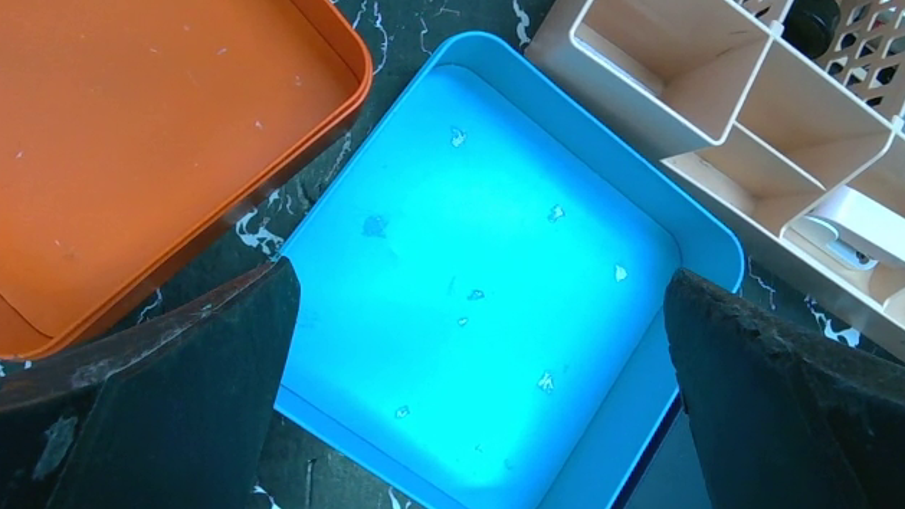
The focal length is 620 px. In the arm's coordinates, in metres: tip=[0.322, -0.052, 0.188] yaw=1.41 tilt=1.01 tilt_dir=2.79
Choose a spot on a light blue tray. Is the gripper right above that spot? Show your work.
Light blue tray: pixel (433, 166)
Where the gripper would land: (381, 268)
Gap right in the picture ~ 0.026 m
Gap up in the picture ~ 0.053 m
Picture right, in the arm's axes = (cos(yaw), sin(yaw)) = (cos(1.41), sin(1.41)) = (0.160, 0.987)
Picture up, in the arm's axes = (-sin(yaw), cos(yaw)) = (-0.987, 0.160)
Move = gap right * picture right + gap up * picture up = 0.026 * (0.160, 0.987) + 0.053 * (-0.987, 0.160) = (-0.048, 0.034) m
New position = tip + move = (0.322, -0.052) + (-0.048, 0.034) = (0.274, -0.018) m
Distance to move = sqrt((-0.048)**2 + 0.034**2) = 0.059 m
Lined up (within 0.02 m)? 0.059 >= 0.02, so no
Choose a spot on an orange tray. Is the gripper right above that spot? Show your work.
Orange tray: pixel (104, 63)
Where the gripper would land: (381, 268)
Gap right in the picture ~ -0.130 m
Gap up in the picture ~ 0.093 m
Picture right, in the arm's axes = (cos(yaw), sin(yaw)) = (cos(1.41), sin(1.41)) = (0.160, 0.987)
Picture up, in the arm's axes = (-sin(yaw), cos(yaw)) = (-0.987, 0.160)
Move = gap right * picture right + gap up * picture up = -0.130 * (0.160, 0.987) + 0.093 * (-0.987, 0.160) = (-0.113, -0.113) m
New position = tip + move = (0.322, -0.052) + (-0.113, -0.113) = (0.209, -0.165) m
Distance to move = sqrt((-0.113)**2 + (-0.113)**2) = 0.160 m
Lined up (within 0.02 m)? 0.160 >= 0.02, so no
